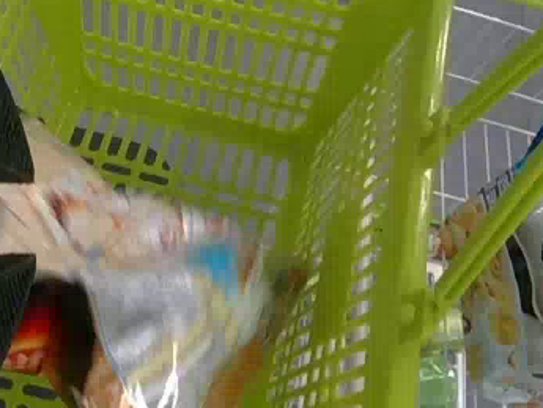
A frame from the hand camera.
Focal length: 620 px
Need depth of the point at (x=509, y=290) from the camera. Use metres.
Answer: roughly 0.468 metres
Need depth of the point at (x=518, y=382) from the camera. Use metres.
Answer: roughly 0.459 metres
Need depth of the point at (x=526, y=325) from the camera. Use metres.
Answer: roughly 0.448 metres
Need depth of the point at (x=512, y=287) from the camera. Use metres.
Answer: roughly 0.467 metres
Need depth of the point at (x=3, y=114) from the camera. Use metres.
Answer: roughly 0.154 metres
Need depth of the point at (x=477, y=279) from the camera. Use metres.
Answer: roughly 0.516 metres
